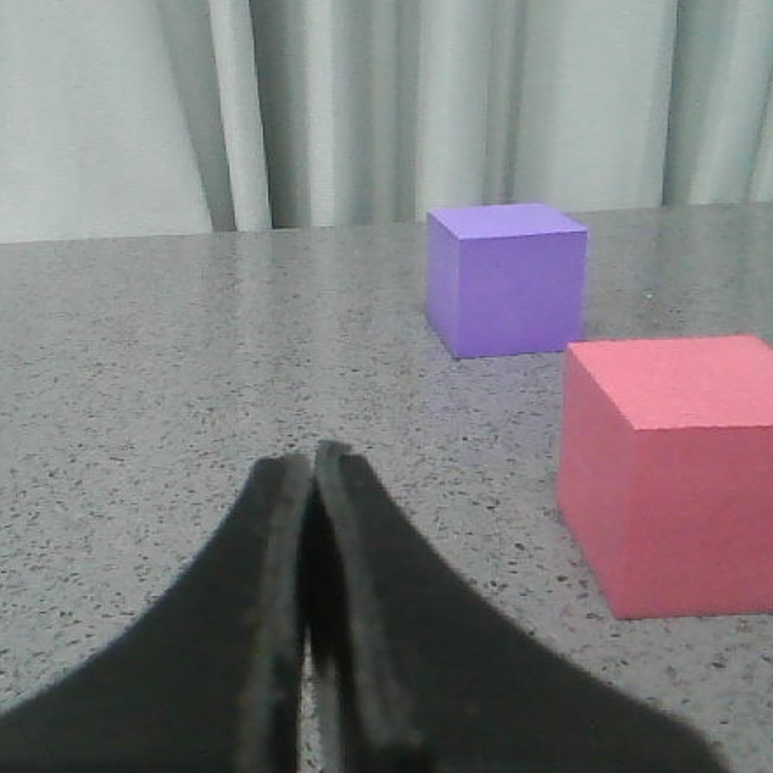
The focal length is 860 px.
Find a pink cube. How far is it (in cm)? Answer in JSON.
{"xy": [710, 461], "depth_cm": 22.2}
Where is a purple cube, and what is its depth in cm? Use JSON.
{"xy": [507, 265], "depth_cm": 39.7}
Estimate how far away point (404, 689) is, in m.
0.063
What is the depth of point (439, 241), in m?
0.431
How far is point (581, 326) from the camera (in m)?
0.410
